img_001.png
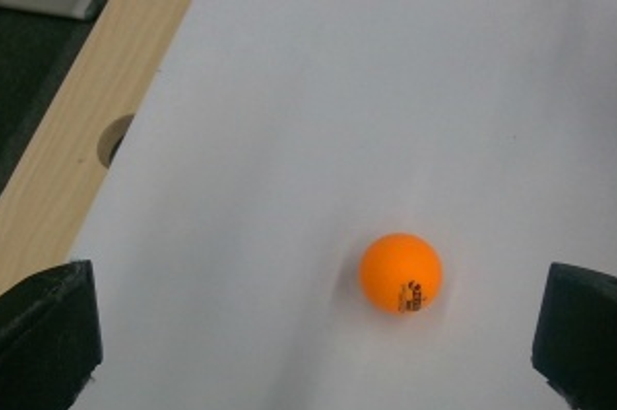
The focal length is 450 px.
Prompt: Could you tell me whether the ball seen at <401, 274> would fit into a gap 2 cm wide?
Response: Nope.

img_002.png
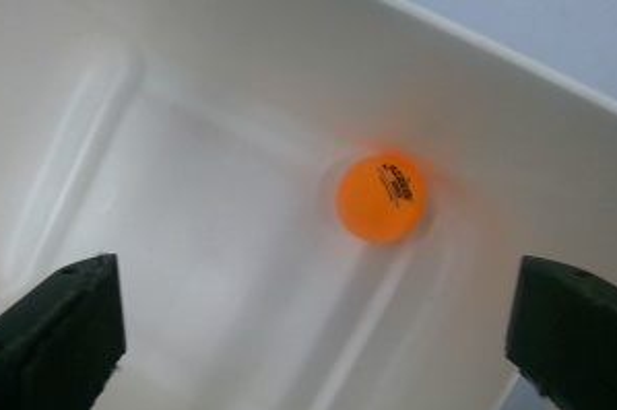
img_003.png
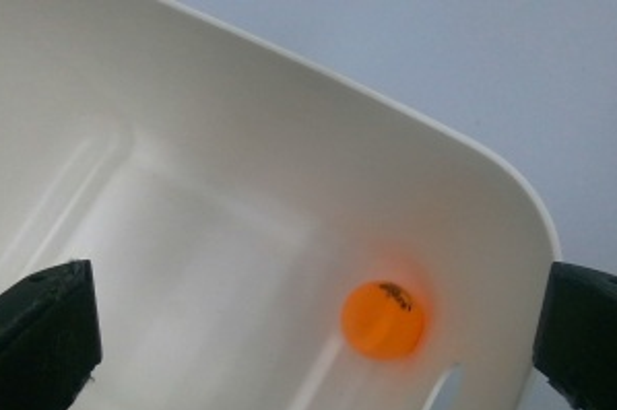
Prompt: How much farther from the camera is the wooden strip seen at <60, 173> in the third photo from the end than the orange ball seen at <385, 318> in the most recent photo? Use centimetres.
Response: 10.7 cm.

